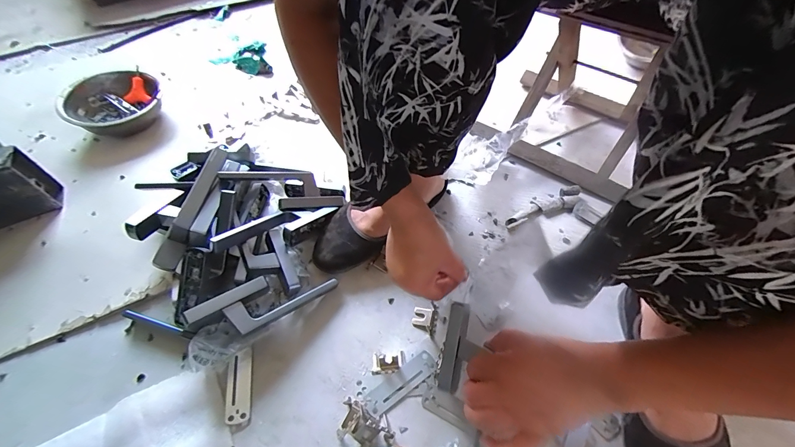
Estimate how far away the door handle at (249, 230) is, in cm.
48.1
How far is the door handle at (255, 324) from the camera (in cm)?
44.1
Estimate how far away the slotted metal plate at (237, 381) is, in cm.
41.4
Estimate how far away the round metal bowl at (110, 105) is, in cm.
70.3
